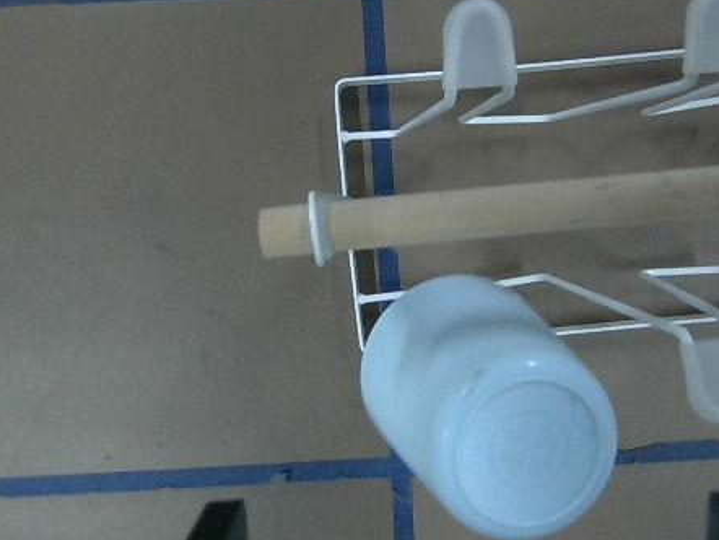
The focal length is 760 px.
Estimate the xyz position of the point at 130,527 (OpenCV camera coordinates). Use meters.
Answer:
(-0.113, 0.128, 0.391)

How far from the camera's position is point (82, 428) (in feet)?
1.273

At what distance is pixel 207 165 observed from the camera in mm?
374

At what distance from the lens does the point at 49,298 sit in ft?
1.259

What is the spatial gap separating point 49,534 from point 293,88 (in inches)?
9.92

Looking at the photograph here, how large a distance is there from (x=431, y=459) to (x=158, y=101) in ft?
0.781

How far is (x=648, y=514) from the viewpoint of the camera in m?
0.374

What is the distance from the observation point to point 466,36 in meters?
0.206

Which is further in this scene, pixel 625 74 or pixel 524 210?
pixel 625 74

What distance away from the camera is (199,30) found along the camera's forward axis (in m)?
0.369

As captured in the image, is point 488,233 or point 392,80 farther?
point 392,80

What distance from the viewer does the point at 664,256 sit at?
0.363 m

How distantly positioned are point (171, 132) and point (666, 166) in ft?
0.795

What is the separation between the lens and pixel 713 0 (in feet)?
0.652

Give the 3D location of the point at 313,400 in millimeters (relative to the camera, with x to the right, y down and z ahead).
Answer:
(-23, 65, 380)

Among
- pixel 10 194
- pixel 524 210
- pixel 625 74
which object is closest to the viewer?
pixel 524 210

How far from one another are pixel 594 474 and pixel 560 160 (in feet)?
0.627

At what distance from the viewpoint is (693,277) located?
363mm

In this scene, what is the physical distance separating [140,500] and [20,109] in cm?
20.0

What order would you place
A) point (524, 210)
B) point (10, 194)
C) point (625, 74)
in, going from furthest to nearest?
point (10, 194) → point (625, 74) → point (524, 210)

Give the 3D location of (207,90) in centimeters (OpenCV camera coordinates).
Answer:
(-7.4, -8.7, 37.1)

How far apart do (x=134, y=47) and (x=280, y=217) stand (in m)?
0.216

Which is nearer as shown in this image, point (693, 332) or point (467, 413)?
point (467, 413)
